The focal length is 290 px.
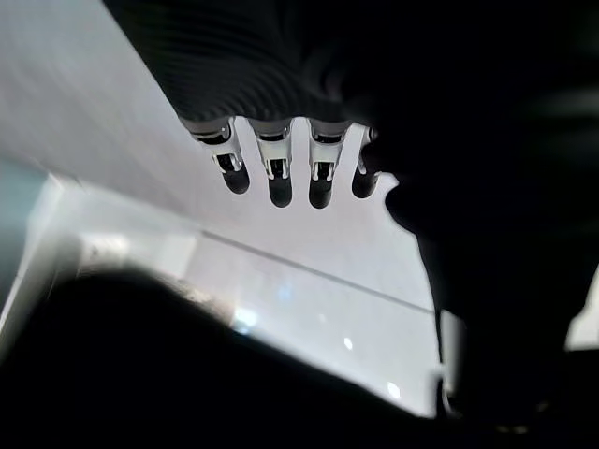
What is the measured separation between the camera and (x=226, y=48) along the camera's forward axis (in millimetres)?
71

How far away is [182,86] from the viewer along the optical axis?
3.42 inches

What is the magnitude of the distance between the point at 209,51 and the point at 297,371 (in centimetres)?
12.1

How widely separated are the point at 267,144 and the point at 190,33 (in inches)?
3.15

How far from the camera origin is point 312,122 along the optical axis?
11.4cm

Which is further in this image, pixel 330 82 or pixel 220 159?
pixel 220 159

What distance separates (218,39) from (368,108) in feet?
0.132

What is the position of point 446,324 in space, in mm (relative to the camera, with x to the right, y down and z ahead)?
(39, 23, 81)

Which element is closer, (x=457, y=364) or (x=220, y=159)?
(x=457, y=364)

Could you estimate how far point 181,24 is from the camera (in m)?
0.069

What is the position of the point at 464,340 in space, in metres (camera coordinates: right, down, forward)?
(0.039, 0.025, 0.073)

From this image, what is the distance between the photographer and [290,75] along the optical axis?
7.2 centimetres

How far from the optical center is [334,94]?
6.5cm

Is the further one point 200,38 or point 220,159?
point 220,159

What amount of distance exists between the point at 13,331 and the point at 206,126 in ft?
0.698

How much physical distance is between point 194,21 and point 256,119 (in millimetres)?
30

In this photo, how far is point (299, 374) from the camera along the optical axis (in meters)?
0.126

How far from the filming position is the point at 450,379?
0.073 metres

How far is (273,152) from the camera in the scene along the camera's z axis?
161mm

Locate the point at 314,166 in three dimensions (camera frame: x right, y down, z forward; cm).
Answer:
(0.5, -4.4, 16.8)
